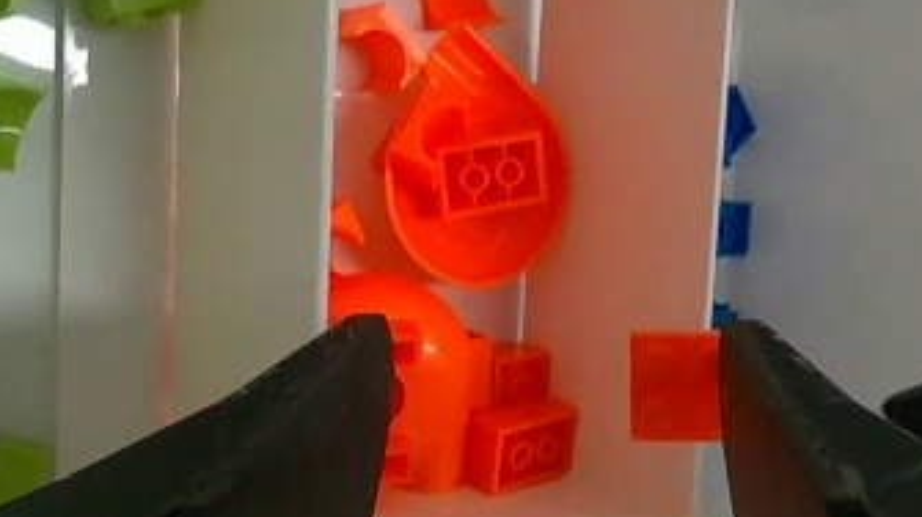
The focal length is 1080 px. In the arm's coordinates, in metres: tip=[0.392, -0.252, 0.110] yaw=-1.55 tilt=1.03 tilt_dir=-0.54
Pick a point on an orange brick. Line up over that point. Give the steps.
Orange brick: at (524, 441)
Going straight down, the gripper lands at: (262, 274)
Error right in the image ≈ 0.047 m
Error up in the image ≈ -0.039 m
Image right, in the arm's axes = (cos(yaw), sin(yaw)) = (cos(-1.55), sin(-1.55)) = (0.021, -1.000)
Image up, in the arm's axes = (-sin(yaw), cos(yaw)) = (1.000, 0.021)
Move = error right * image right + error up * image up = 0.047 * (0.021, -1.000) + (-0.039) * (1.000, 0.021) = (-0.038, -0.048) m
New position = tip + move = (0.392, -0.252) + (-0.038, -0.048) = (0.354, -0.300) m
Distance to move = sqrt((-0.038)^2 + (-0.048)^2) = 0.061 m
Lined up before moving (within 0.02 m)? 0.061 >= 0.02, so no
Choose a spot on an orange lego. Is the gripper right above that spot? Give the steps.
Orange lego: at (675, 397)
Going straight down, the gripper lands at: (262, 274)
Error right in the image ≈ 0.013 m
Error up in the image ≈ -0.008 m
Image right, in the arm's axes = (cos(yaw), sin(yaw)) = (cos(-1.55), sin(-1.55)) = (0.021, -1.000)
Image up, in the arm's axes = (-sin(yaw), cos(yaw)) = (1.000, 0.021)
Move = error right * image right + error up * image up = 0.013 * (0.021, -1.000) + (-0.008) * (1.000, 0.021) = (-0.008, -0.013) m
New position = tip + move = (0.392, -0.252) + (-0.008, -0.013) = (0.384, -0.265) m
Distance to move = sqrt((-0.008)^2 + (-0.013)^2) = 0.015 m
Lined up (within 0.02 m)? 0.015 < 0.02, so yes
